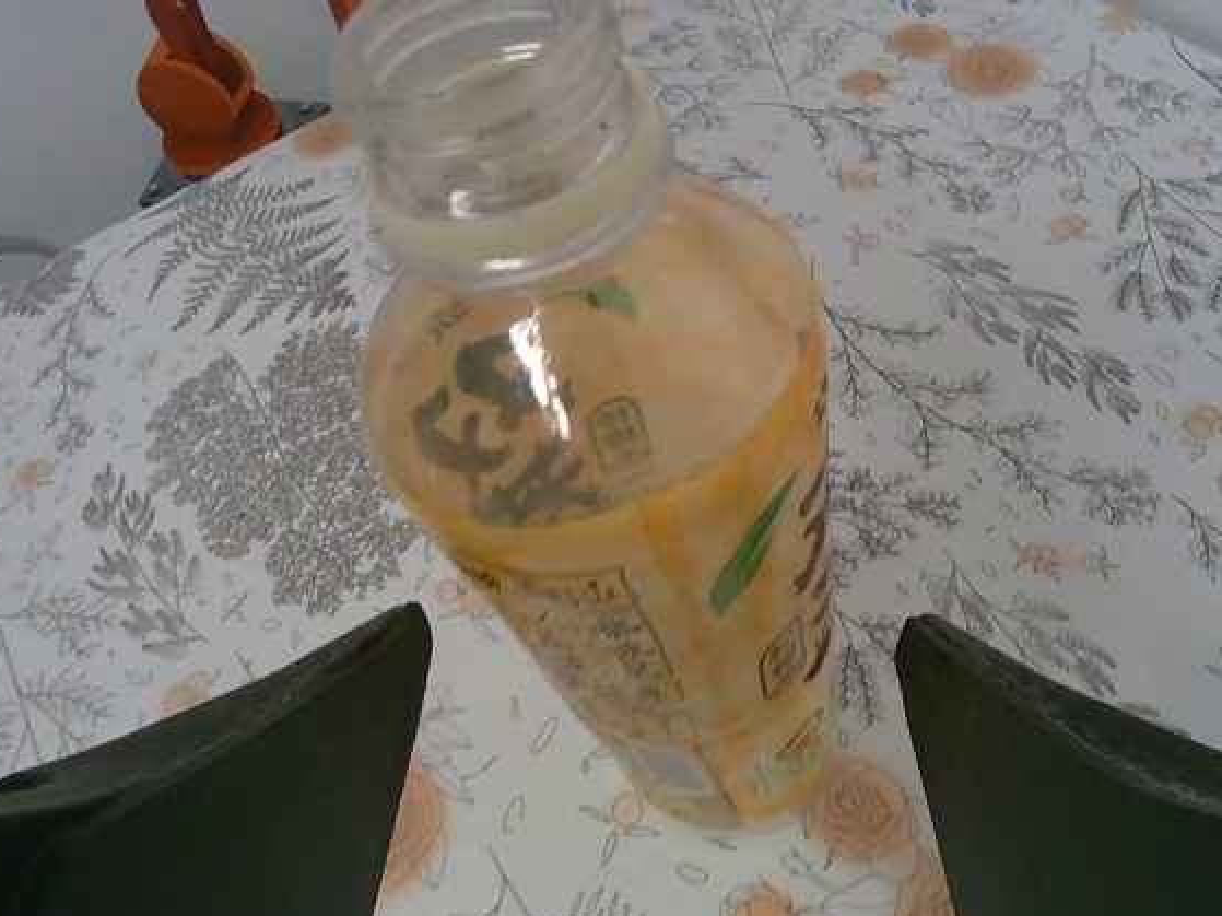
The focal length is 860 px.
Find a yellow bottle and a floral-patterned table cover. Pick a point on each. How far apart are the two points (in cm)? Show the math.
Yellow bottle: at (595, 361), depth ≈ 9.1 cm
Floral-patterned table cover: at (1083, 235), depth ≈ 33.1 cm
Gap in the image plane ≈ 19.2 cm
Depth gap = 33.1 − 9.1 = 24.0 cm
Distance = √(gap in the image plane² + depth gap²) = √(19.2² + 24.0²) = 30.7 cm
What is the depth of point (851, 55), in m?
0.41
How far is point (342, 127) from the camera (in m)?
0.45
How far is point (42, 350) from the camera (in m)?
0.40
